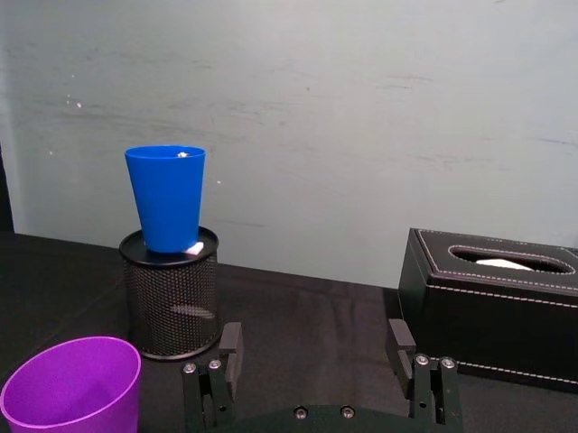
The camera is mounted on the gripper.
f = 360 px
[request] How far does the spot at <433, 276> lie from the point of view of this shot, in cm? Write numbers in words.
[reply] Thirty centimetres
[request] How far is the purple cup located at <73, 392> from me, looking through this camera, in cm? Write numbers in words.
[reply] Twenty-one centimetres
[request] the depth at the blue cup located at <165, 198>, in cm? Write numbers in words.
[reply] Twenty-seven centimetres
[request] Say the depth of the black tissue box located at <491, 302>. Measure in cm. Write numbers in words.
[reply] Twenty-nine centimetres
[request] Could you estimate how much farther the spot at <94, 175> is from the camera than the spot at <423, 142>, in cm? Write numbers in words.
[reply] Thirteen centimetres
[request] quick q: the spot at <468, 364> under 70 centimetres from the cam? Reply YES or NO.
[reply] YES
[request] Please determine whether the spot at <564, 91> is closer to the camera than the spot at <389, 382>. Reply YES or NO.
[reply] NO
